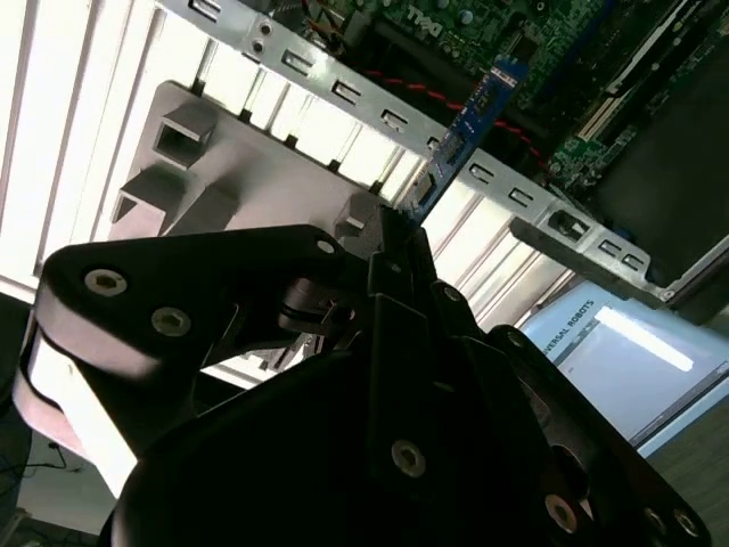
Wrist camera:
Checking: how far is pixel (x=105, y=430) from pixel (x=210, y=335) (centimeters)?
Approximately 2.1 centimeters.

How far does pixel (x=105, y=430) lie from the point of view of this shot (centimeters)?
6.9 centimeters, roughly.

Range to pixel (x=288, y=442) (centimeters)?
I'd say 6.8 centimeters.

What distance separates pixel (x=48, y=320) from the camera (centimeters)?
Its depth is about 7.3 centimeters.

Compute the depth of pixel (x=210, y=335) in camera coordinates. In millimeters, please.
I'd say 76 millimeters.

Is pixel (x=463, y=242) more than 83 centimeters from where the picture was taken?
No.

